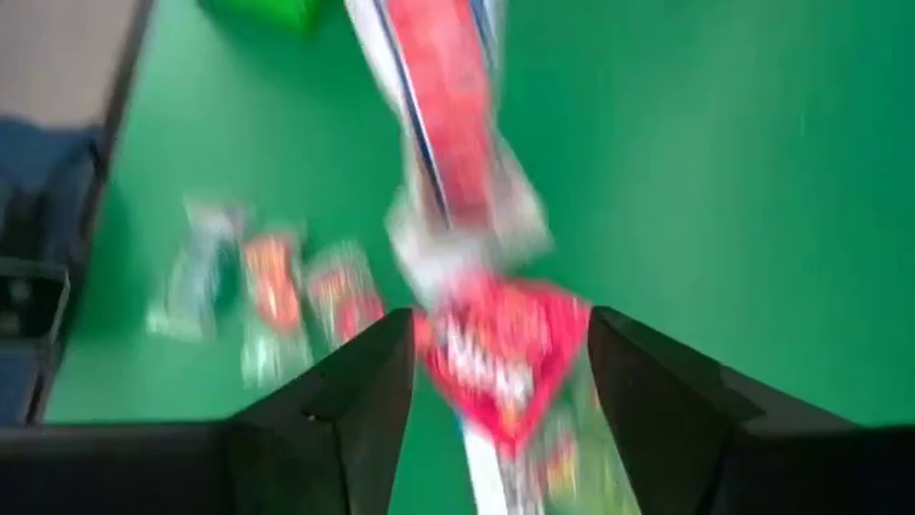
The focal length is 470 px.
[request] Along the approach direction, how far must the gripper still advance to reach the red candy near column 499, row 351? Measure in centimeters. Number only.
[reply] 8.1
